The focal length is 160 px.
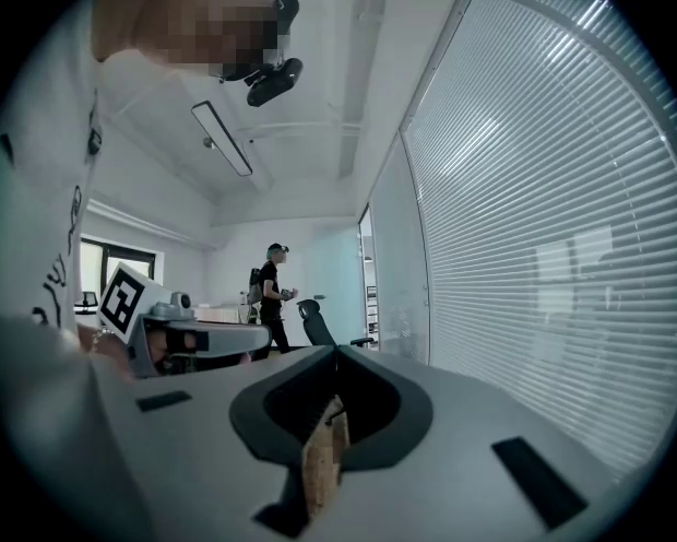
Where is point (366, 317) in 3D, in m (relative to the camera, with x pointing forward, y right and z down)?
(2.959, 0.513, 0.862)

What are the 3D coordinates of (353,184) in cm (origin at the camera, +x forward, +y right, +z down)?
(311.3, 29.7, -177.9)

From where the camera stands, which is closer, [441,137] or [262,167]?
[441,137]

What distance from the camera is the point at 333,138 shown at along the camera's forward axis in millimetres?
2160

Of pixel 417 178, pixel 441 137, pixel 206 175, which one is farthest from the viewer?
pixel 206 175

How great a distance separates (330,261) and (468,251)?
256.4cm

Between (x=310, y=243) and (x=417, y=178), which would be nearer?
(x=417, y=178)

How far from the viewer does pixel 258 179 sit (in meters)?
2.675

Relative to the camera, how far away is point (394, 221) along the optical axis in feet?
4.567

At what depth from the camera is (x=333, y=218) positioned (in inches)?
124.47

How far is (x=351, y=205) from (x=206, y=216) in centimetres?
312.2

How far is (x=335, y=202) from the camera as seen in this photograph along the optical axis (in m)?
3.206

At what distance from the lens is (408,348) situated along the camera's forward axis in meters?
1.199

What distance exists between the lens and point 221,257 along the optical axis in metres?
2.998

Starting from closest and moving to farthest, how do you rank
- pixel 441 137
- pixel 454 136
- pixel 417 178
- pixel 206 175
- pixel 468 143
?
pixel 468 143, pixel 454 136, pixel 441 137, pixel 417 178, pixel 206 175

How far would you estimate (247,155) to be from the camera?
210.8 centimetres

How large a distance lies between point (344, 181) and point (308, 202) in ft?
2.995

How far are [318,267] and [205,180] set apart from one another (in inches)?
114.95

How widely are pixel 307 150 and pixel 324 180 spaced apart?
865 millimetres

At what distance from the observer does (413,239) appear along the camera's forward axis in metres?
1.090

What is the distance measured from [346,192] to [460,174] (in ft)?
9.701

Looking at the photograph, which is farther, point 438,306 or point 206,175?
point 206,175

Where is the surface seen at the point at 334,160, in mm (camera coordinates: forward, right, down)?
(2679, -78, -2042)
